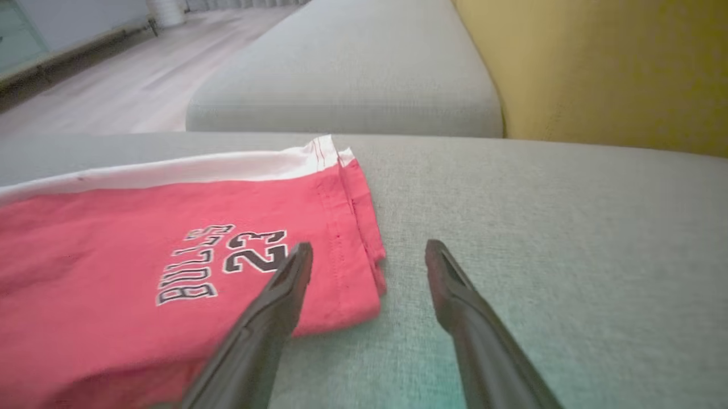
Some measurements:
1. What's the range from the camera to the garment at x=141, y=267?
0.140m
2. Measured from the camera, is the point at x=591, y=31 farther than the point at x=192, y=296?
Yes
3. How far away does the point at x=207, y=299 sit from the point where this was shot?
0.123m
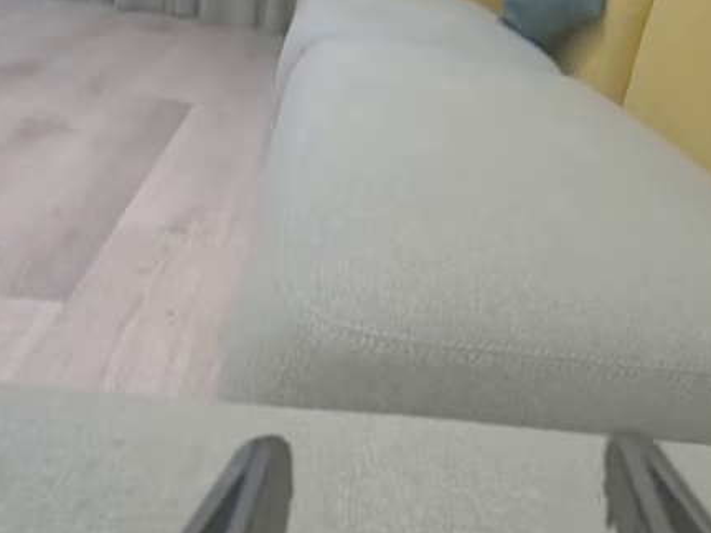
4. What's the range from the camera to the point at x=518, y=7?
1.907m
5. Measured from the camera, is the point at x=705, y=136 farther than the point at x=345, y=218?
Yes
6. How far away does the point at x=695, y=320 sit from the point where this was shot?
0.565m
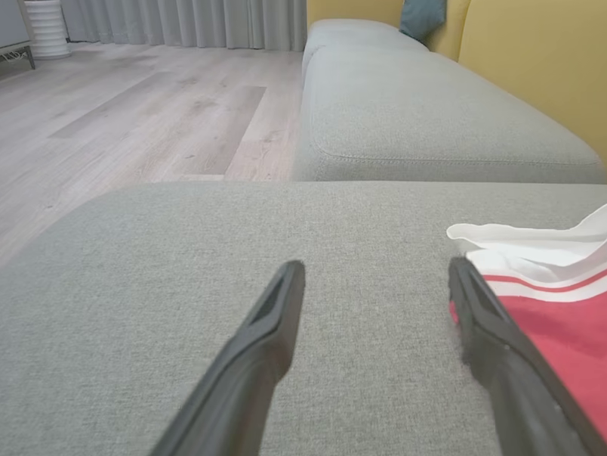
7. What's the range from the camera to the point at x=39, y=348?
0.246m
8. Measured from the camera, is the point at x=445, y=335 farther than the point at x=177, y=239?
No
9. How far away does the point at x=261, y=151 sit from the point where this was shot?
1.469m
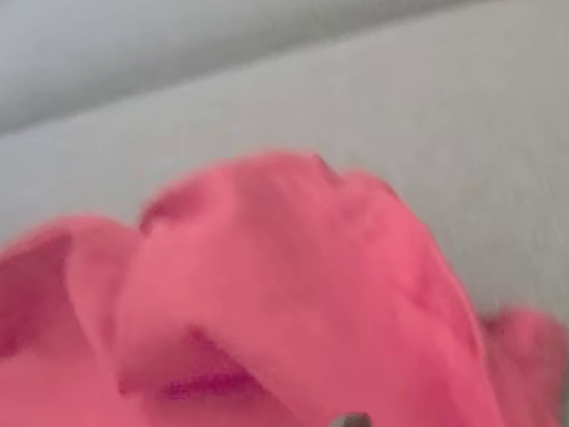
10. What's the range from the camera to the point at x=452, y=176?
0.267m
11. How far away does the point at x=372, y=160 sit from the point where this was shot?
0.294m
